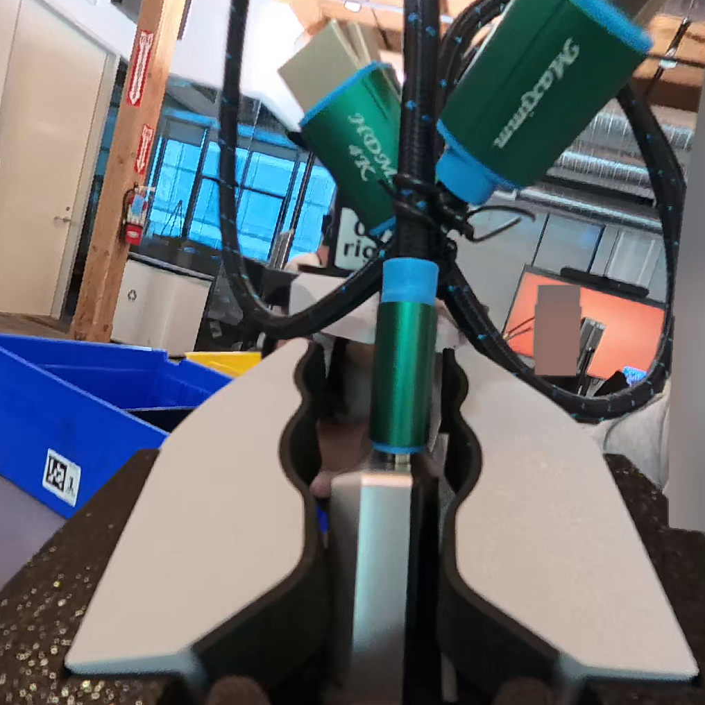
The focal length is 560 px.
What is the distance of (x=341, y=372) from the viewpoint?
0.615 feet

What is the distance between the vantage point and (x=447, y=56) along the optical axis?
0.11 meters

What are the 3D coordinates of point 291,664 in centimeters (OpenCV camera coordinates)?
(-0.8, 4.2, 7.3)

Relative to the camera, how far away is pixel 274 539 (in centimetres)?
7.6

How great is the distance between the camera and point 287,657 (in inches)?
2.77

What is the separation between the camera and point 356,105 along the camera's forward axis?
0.12 metres

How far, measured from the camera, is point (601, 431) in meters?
0.37

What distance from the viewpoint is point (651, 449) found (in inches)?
13.33

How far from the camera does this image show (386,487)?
95 millimetres

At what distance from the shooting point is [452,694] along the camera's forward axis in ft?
0.31
